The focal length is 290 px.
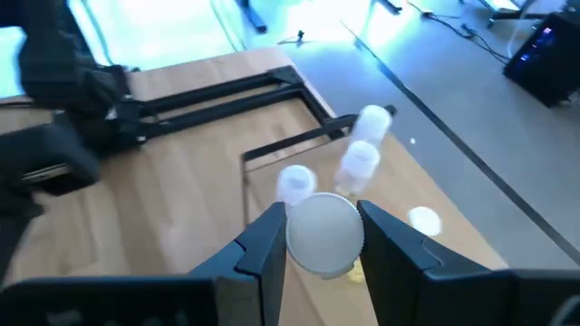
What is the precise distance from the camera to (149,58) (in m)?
1.923

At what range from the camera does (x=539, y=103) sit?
7.203 ft

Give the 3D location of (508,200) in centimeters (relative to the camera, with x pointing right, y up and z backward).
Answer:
(118.2, -21.0, -161.7)

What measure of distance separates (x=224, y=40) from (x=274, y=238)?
2341 millimetres

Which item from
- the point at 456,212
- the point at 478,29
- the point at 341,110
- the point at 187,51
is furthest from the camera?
the point at 478,29

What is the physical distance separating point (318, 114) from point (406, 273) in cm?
52.4

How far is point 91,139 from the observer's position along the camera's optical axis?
445mm

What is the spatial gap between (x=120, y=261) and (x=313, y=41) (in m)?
2.228

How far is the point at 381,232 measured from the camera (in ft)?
0.257

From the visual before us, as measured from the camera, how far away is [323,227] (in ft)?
0.309

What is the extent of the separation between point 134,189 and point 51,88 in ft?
0.553

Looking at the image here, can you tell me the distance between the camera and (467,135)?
1.887 meters

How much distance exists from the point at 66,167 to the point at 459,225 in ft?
1.162

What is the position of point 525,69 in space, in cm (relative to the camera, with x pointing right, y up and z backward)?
(178.7, 73.2, -226.8)

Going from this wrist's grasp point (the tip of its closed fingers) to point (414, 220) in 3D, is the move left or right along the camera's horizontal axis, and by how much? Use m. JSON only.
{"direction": "right", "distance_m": 0.087}

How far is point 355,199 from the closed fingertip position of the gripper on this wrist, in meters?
0.215

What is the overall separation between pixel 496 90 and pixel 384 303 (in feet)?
8.840

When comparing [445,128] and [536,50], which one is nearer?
[445,128]

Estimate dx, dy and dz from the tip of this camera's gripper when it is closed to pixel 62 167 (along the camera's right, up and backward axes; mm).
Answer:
(-162, 16, -78)

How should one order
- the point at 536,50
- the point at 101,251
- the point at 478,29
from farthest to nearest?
the point at 478,29 > the point at 536,50 > the point at 101,251

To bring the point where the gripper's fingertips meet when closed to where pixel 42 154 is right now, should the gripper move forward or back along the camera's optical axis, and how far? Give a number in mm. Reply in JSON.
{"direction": "forward", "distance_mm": 66}

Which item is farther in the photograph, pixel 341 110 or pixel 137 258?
pixel 341 110

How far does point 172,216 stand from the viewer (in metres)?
0.429

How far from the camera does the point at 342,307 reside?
388 millimetres

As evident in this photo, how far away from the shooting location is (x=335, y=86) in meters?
2.011

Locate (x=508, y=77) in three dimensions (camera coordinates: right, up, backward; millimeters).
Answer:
(1737, 699, -2374)

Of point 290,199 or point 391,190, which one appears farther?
point 391,190
